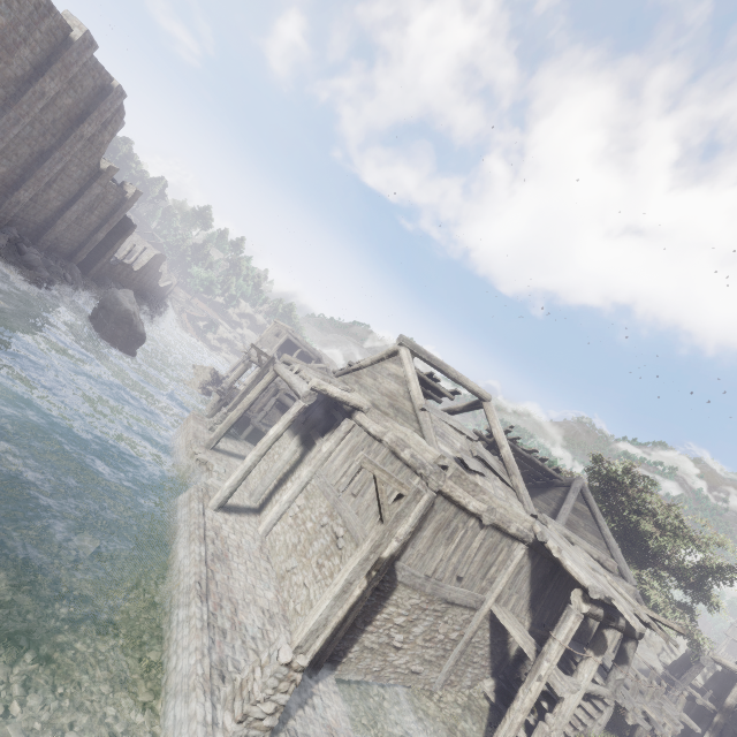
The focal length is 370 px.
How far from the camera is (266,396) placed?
25.5 meters

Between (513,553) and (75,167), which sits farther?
(75,167)

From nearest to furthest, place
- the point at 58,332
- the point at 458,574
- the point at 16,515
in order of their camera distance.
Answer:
the point at 16,515
the point at 458,574
the point at 58,332

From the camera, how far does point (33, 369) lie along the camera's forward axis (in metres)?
15.2

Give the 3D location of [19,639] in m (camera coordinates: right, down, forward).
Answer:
(-5.86, 4.55, 6.18)

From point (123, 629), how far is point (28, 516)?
3602 mm

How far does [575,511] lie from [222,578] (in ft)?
59.5

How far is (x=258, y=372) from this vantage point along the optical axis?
19062 mm

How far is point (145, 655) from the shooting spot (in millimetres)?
7168

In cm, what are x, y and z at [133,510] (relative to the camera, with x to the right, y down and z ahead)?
(-715, 432, 1120)

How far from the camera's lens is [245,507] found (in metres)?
13.9

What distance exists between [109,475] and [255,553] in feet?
18.2

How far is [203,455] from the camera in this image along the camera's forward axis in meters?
15.2

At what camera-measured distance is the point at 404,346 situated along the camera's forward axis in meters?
13.7

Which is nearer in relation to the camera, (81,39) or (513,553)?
(513,553)

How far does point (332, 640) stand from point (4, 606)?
6.39 m

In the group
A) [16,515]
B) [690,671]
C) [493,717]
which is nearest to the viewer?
[16,515]

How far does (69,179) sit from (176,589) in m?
31.3

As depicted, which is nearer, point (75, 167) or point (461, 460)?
point (461, 460)

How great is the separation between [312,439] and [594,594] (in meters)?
10.2

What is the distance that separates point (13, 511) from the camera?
8.41 metres

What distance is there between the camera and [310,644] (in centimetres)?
656

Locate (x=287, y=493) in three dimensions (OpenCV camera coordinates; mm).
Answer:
(-2874, 4424, 13047)
